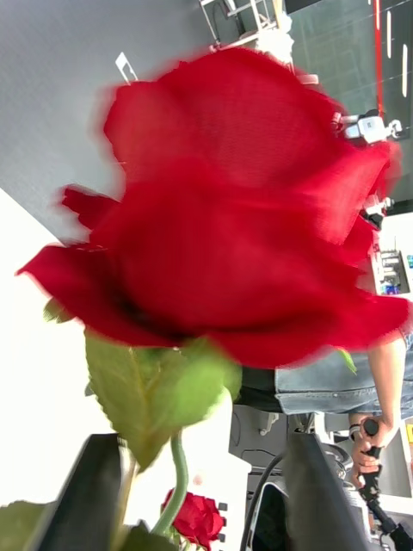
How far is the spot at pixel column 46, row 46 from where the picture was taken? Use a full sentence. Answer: From the viewpoint of this photo, the spot at pixel column 46, row 46 is 1.51 m away.
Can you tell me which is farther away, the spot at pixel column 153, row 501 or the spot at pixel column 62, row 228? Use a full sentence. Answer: Comparing the spot at pixel column 153, row 501 with the spot at pixel column 62, row 228, the object at greater depth is the spot at pixel column 62, row 228.
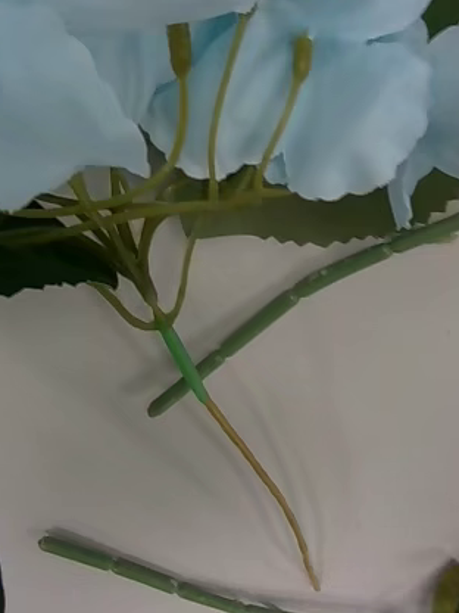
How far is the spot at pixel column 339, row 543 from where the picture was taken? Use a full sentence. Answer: From the viewpoint of this photo, the spot at pixel column 339, row 543 is 0.26 m away.
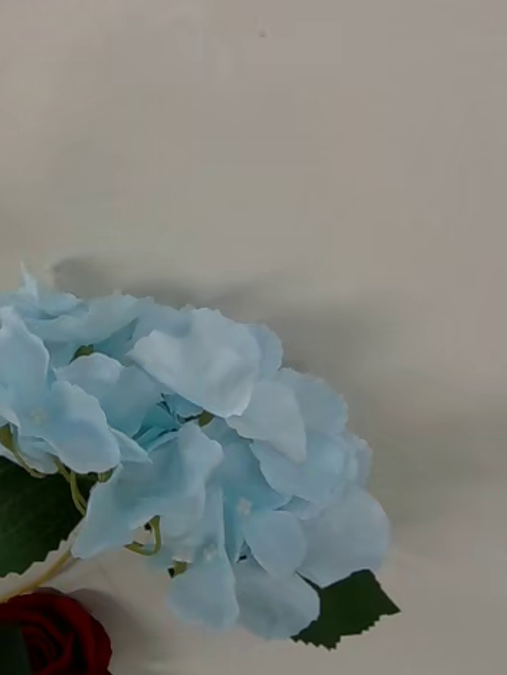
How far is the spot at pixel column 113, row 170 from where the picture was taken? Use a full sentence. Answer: From the viewpoint of this photo, the spot at pixel column 113, row 170 is 0.21 m away.
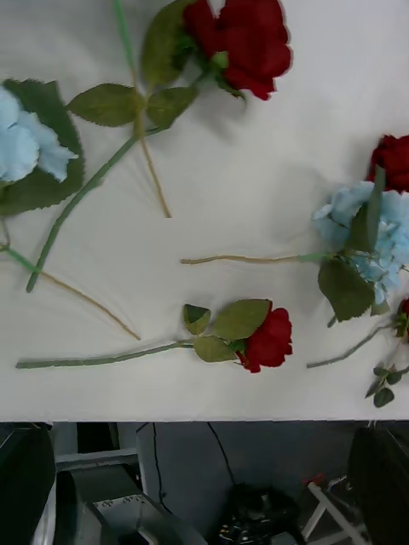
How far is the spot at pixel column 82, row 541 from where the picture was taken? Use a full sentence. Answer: From the viewpoint of this photo, the spot at pixel column 82, row 541 is 0.49 m away.
